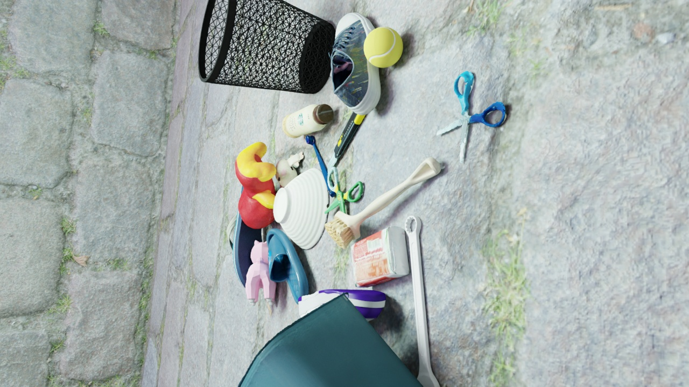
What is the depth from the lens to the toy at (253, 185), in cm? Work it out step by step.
Edge pixels: (255, 142), (255, 229)
Actual size parallel to the image plane: about 20.7 cm
Size in pixels = 229 - 142 = 87 px
Focal length: about 490 px
Distance = focal length * actual size / size in pixels = 490 * 20.7 / 87 = 116.6 cm
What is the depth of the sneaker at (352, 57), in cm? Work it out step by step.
Edge pixels: (348, 13), (359, 114)
Actual size parallel to the image plane: about 18.3 cm
Size in pixels = sqrt((359 - 348)^2 + (114 - 13)^2) = 102 px
Distance = focal length * actual size / size in pixels = 490 * 18.3 / 102 = 87.9 cm
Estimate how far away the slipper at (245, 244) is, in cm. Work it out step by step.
Edge pixels: (261, 229), (241, 283)
Actual size parallel to the image plane: about 14.6 cm
Size in pixels = sqrt((261 - 241)^2 + (283 - 229)^2) = 58 px
Distance = focal length * actual size / size in pixels = 490 * 14.6 / 58 = 123.3 cm
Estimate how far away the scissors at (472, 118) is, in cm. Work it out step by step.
Edge pixels: (459, 156), (506, 111)
Actual size parallel to the image plane: about 8.8 cm
Size in pixels = sqrt((506 - 459)^2 + (156 - 111)^2) = 65 px
Distance = focal length * actual size / size in pixels = 490 * 8.8 / 65 = 66.3 cm
